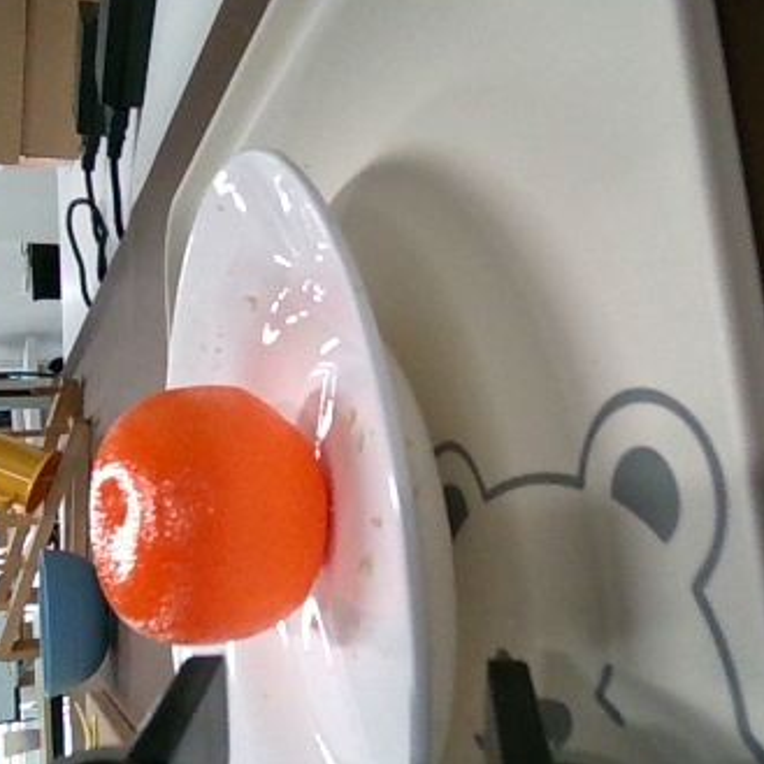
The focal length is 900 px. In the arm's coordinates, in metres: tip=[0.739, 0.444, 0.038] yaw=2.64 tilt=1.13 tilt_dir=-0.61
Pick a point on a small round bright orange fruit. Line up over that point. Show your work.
Small round bright orange fruit: at (207, 484)
Spot straight below the gripper: (521, 679)
Error right in the image ≈ -0.078 m
Error up in the image ≈ 0.034 m
Image right, in the arm's axes = (cos(yaw), sin(yaw)) = (cos(2.64), sin(2.64)) = (-0.877, 0.481)
Image up, in the arm's axes = (-sin(yaw), cos(yaw)) = (-0.481, -0.877)
Move = error right × image right + error up × image up = -0.078 × (-0.877, 0.481) + 0.034 × (-0.481, -0.877) = (0.052, -0.067) m
New position = tip + move = (0.739, 0.444) + (0.052, -0.067) = (0.791, 0.377) m
Distance to move = √(0.052² + (-0.067)²) = 0.085 m
Lined up to begin with (within 0.02 m)? 0.085 ≥ 0.02, so no
